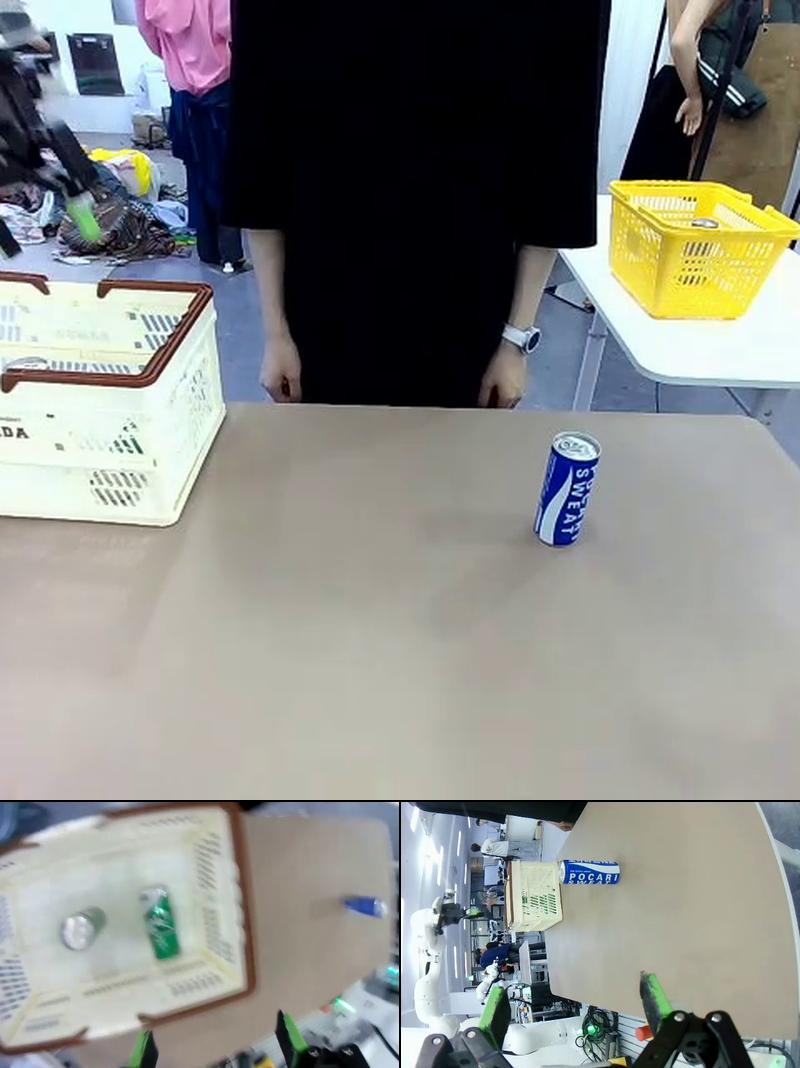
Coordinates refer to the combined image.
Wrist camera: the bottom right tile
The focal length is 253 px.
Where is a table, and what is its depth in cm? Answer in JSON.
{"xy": [689, 895], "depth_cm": 37.1}
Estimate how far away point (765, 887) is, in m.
0.244
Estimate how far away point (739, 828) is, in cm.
27.2
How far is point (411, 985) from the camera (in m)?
3.262
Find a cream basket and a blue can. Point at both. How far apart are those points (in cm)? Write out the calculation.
Cream basket: at (534, 899), depth ≈ 94.8 cm
Blue can: at (590, 873), depth ≈ 51.4 cm
Difference across the image ≈ 19.6 cm
Depth difference = 94.8 - 51.4 = 43.4 cm
Distance = √(difference across the image² + depth difference²) = √(19.6² + 43.4²) = 47.6 cm
